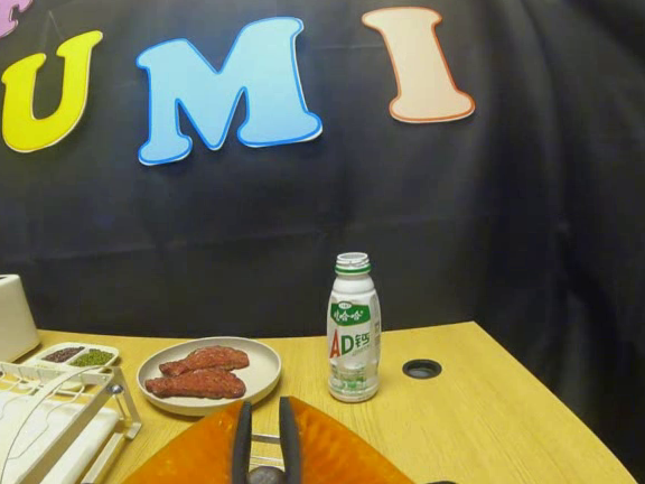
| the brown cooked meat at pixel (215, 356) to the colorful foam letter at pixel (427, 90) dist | 24.8 in. |
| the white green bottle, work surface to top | 7.6 in. |
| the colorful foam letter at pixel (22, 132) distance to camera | 26.4 in. |
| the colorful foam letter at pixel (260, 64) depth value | 23.2 in. |
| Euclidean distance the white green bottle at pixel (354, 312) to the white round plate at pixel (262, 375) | 7.1 in. |
